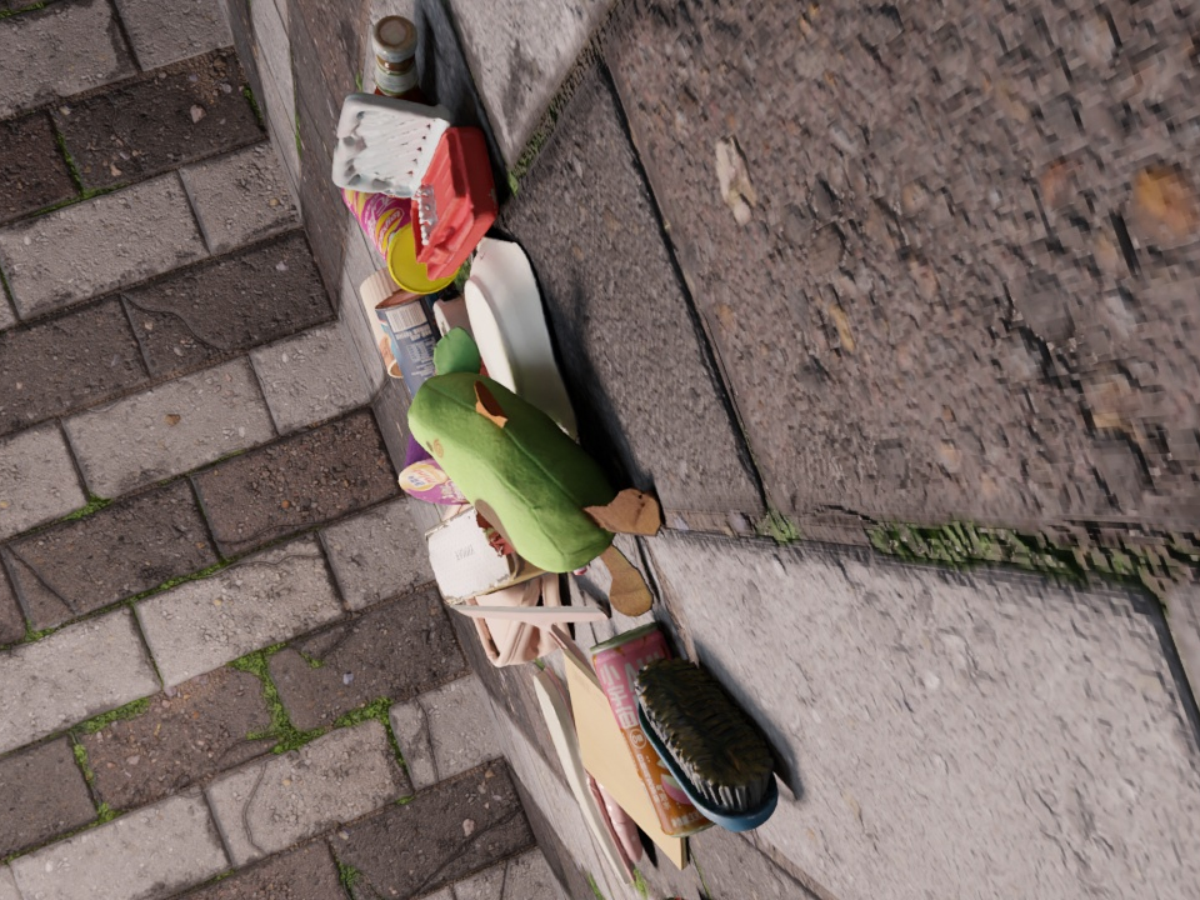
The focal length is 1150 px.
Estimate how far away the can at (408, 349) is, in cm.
119.9
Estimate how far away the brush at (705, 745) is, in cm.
74.4
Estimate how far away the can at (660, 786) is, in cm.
84.2
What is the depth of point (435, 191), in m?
0.85
